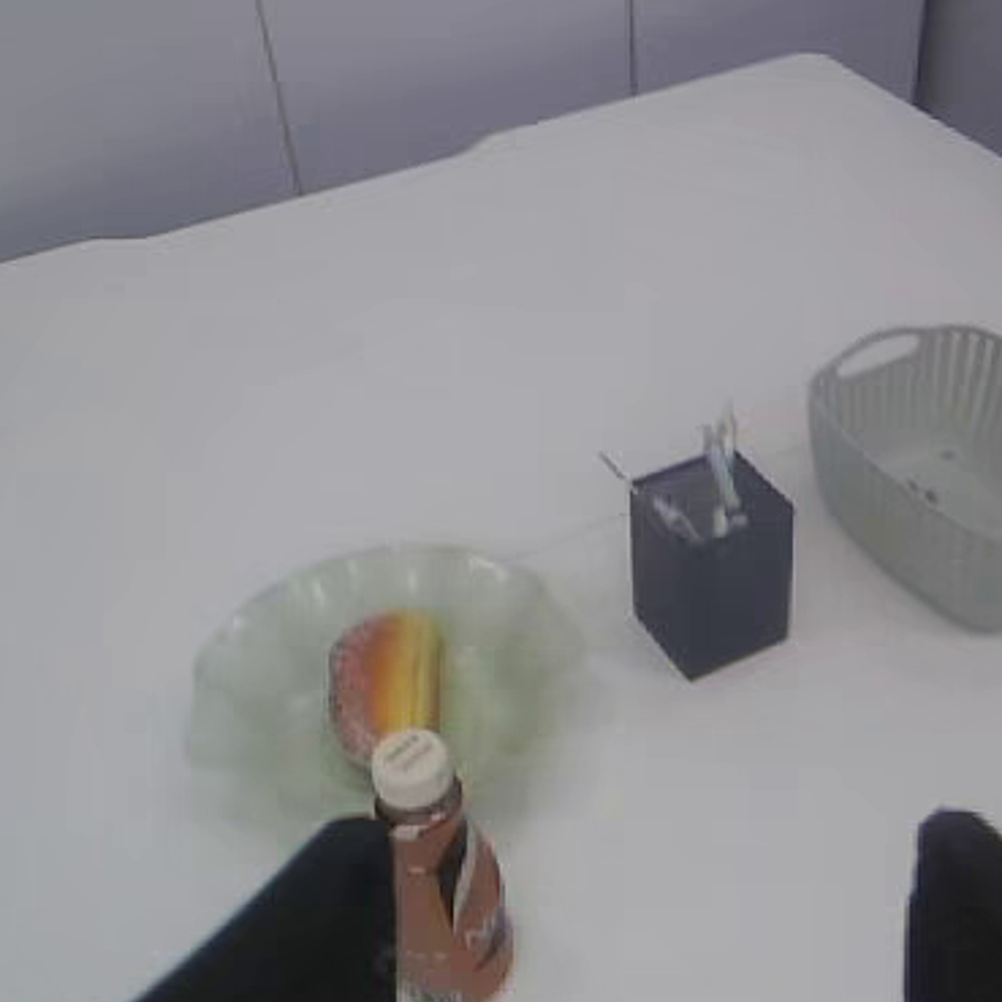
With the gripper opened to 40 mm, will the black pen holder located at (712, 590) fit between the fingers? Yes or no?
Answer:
No
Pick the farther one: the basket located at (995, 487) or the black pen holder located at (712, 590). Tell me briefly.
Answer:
Looks like the basket.
